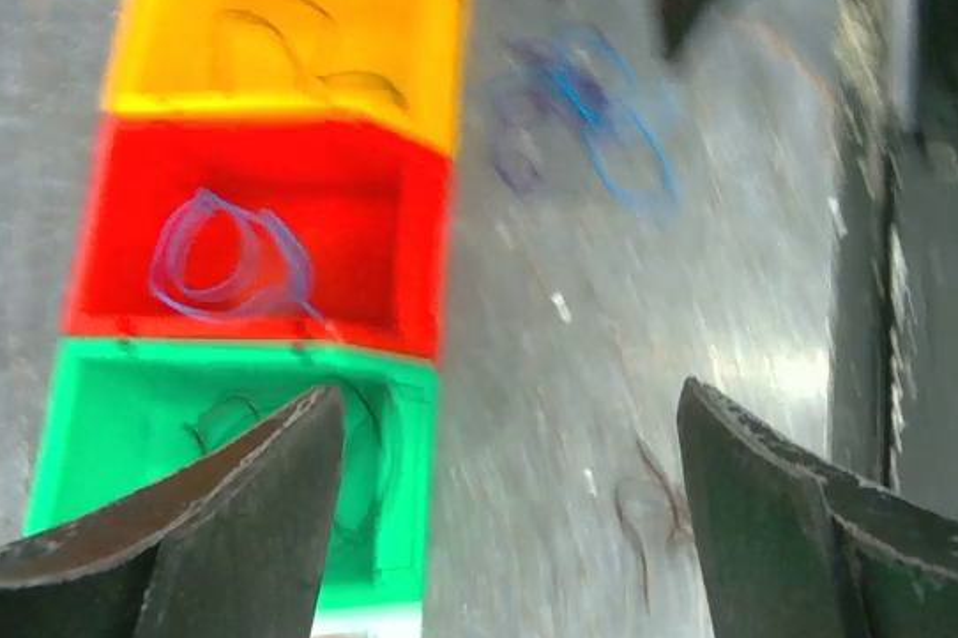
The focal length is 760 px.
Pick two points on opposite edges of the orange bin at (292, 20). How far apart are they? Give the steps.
Real span ≈ 18.9 cm
Edge pixels: (124, 0), (465, 40)
Span in the image = √((465 − 124)² + (40 − 0)²) = 343 px
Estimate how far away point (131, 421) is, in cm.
41.8
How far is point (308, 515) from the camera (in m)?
0.120
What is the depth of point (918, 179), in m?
0.433
